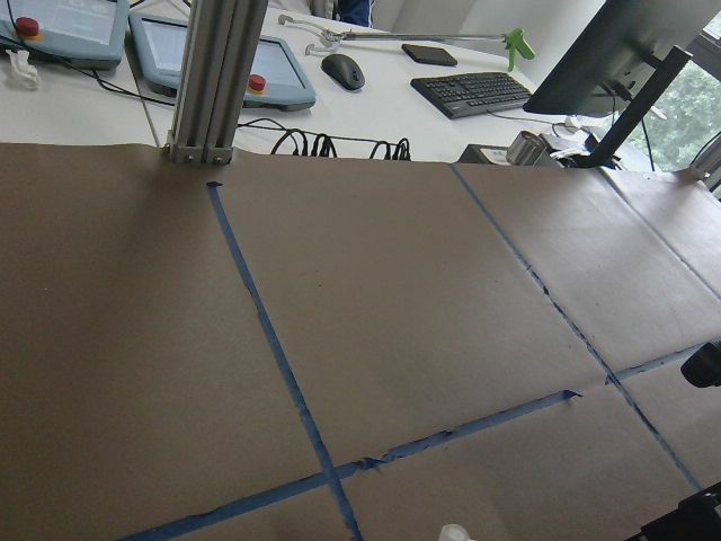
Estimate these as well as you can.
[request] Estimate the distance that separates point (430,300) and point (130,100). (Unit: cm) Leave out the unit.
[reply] 53.0
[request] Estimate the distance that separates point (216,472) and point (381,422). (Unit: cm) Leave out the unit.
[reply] 14.5
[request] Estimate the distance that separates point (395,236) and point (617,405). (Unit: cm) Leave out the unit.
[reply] 31.2
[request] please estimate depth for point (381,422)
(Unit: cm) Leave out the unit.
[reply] 45.7
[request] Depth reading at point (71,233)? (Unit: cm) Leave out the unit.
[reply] 46.0
